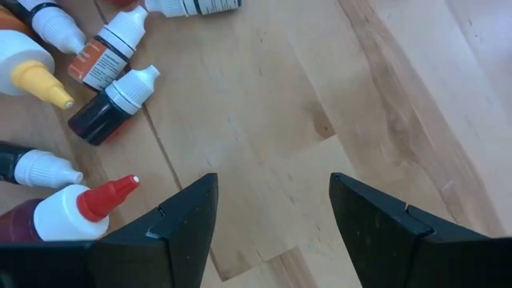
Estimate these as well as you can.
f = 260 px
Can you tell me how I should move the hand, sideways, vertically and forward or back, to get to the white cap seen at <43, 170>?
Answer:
left: 11.2 cm; up: 0.0 cm; forward: 1.5 cm
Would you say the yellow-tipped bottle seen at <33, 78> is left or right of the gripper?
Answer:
left
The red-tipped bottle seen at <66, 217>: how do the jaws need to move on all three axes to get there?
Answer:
left: 9.0 cm; down: 1.2 cm; back: 0.5 cm
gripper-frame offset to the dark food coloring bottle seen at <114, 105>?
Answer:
left: 7.8 cm; up: 2.9 cm; forward: 2.6 cm
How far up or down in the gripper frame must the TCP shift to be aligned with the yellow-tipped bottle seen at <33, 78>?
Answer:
up: 4.2 cm
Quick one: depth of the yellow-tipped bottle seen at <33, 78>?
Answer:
11.9 cm
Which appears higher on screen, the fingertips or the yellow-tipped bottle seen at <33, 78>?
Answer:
the yellow-tipped bottle seen at <33, 78>
